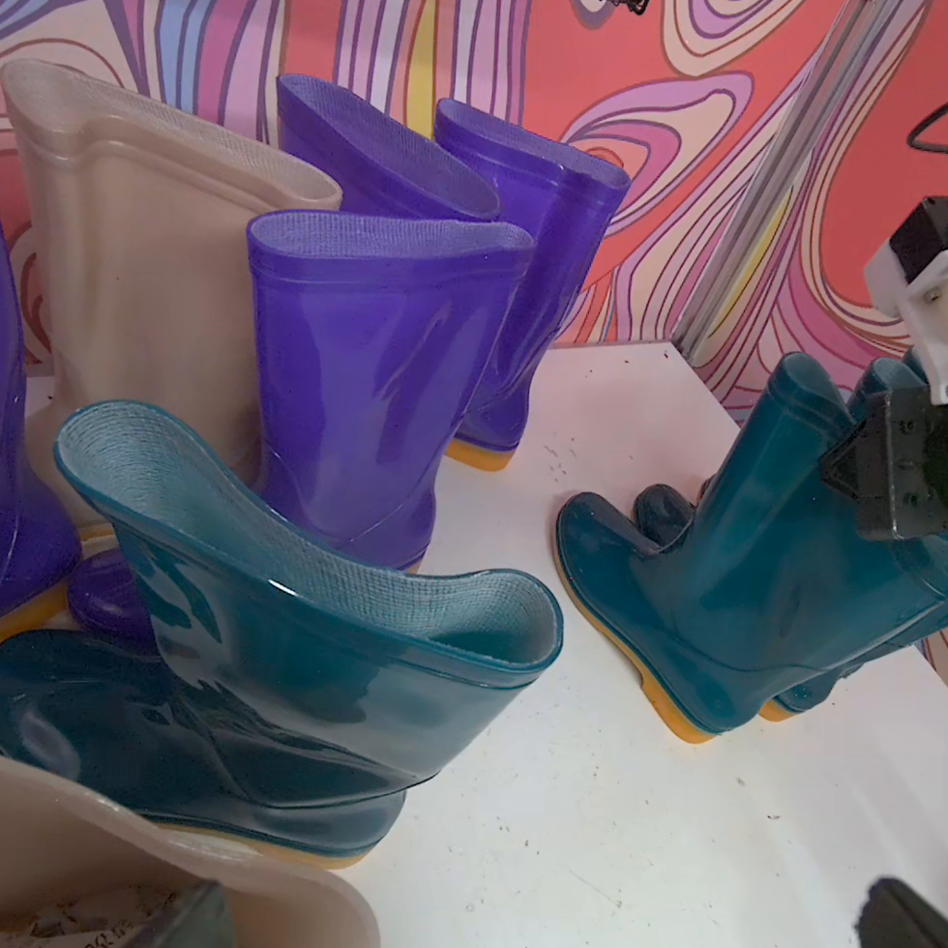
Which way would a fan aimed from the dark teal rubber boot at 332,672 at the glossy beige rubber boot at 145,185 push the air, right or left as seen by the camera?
Left.
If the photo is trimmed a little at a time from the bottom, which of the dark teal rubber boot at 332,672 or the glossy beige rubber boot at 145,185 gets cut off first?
The dark teal rubber boot.
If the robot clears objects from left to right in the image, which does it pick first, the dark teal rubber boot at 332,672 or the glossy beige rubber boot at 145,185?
The glossy beige rubber boot.
